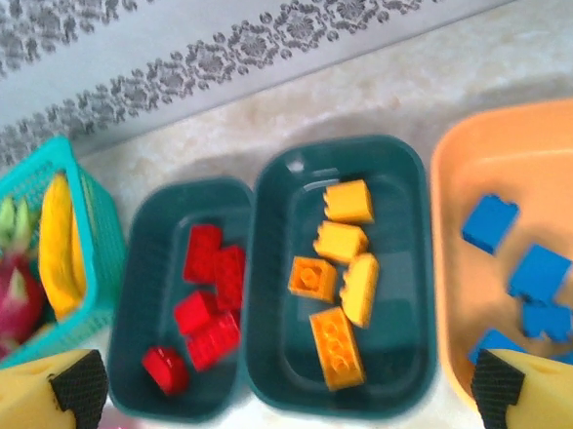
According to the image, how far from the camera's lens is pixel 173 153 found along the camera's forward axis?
0.55 metres

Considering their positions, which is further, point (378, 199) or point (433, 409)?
point (378, 199)

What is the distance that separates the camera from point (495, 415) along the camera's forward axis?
8.3 centimetres

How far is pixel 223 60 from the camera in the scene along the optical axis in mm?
477

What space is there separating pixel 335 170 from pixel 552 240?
20.8 cm

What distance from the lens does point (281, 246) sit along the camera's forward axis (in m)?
0.42

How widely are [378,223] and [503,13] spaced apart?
27.4 cm

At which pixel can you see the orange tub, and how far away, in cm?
[504,152], 35.6 cm

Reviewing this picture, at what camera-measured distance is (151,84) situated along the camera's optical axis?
50.3 cm

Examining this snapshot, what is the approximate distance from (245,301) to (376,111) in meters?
0.26

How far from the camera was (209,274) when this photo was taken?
17.03 inches

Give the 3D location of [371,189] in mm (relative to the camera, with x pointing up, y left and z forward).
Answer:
(26, -90, 407)

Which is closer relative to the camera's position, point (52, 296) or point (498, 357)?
point (498, 357)

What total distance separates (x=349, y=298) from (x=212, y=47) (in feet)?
1.08

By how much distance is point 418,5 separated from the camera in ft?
1.39

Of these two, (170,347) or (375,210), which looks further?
(170,347)

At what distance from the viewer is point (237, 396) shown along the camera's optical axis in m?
0.34

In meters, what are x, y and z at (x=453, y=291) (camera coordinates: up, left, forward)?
(-0.069, -0.150, 0.342)
